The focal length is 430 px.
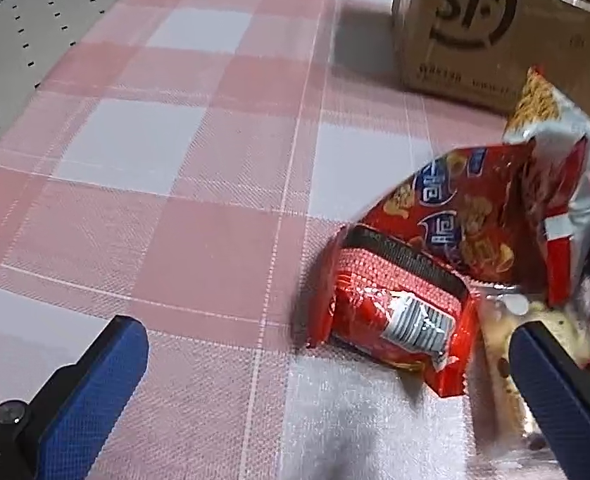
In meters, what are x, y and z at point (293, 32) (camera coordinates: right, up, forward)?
(-0.004, 0.211, 0.411)

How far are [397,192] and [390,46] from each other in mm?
256

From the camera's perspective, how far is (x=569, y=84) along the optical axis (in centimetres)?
29.9

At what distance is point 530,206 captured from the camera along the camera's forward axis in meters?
0.20

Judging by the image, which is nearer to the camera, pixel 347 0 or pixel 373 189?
pixel 373 189

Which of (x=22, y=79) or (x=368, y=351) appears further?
(x=22, y=79)

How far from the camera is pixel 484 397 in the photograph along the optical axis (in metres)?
0.19

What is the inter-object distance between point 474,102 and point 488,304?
21.9 centimetres

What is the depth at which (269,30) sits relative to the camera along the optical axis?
40.9cm

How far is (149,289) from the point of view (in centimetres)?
21.7

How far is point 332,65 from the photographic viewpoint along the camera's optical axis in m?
0.38

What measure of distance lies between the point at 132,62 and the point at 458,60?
0.29m

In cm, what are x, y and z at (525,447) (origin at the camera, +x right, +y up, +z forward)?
(9.9, -9.5, 15.8)

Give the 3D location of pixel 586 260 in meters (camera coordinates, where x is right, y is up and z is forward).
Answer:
(0.156, -0.015, 0.198)

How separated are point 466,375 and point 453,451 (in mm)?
40

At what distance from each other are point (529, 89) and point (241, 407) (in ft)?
0.77

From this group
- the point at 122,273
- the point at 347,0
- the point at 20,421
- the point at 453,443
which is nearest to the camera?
the point at 20,421

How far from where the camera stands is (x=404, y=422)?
181mm

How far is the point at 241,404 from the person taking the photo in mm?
182

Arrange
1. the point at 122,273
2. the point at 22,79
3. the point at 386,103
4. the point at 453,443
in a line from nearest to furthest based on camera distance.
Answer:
1. the point at 453,443
2. the point at 122,273
3. the point at 386,103
4. the point at 22,79

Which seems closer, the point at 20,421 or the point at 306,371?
the point at 20,421

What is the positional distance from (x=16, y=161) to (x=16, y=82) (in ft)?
4.52

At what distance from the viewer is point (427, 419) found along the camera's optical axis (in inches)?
7.17
